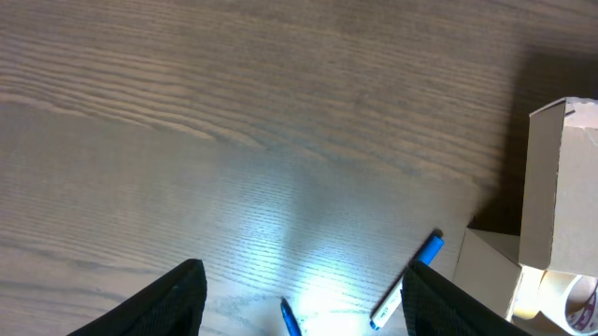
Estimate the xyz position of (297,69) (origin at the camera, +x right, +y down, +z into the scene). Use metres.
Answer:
(-0.004, -0.111, 0.339)

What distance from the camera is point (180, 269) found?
0.083 metres

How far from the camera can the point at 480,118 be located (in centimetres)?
33.5

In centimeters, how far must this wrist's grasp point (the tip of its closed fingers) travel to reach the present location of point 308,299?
32.0

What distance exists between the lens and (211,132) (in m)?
0.358

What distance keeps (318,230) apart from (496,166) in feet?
0.713

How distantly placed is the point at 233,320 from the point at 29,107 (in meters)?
0.369

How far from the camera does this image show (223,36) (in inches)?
13.32

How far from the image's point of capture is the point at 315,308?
387 millimetres

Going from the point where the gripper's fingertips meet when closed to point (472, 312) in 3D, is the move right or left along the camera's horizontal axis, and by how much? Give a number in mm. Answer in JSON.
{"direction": "right", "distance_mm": 36}

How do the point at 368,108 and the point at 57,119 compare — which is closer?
the point at 368,108

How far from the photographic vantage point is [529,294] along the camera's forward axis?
33.9 cm

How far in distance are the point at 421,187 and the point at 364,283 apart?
0.453ft

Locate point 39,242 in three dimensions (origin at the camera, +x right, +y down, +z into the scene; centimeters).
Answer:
(-34.7, 9.8, 39.8)

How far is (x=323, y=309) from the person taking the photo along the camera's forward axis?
38.7 cm

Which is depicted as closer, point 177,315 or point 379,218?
point 177,315

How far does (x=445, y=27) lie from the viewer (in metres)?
0.322

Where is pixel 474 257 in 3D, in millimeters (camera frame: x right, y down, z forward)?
(193, 99, 337)

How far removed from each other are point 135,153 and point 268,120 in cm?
17.0

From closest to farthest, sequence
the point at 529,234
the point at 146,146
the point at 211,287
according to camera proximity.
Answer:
the point at 529,234
the point at 146,146
the point at 211,287

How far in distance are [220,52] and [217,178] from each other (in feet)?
0.478

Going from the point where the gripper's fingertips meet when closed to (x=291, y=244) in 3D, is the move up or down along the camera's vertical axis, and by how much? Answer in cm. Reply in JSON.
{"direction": "down", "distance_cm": 5.9}

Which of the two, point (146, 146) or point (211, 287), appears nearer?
point (146, 146)

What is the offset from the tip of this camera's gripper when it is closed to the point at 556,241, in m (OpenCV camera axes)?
(0.209, 0.026, 0.150)

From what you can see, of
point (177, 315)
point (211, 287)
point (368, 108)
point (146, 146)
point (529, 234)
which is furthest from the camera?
point (211, 287)

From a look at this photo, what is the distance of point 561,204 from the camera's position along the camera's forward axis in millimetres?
248

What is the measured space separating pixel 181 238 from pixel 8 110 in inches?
10.35
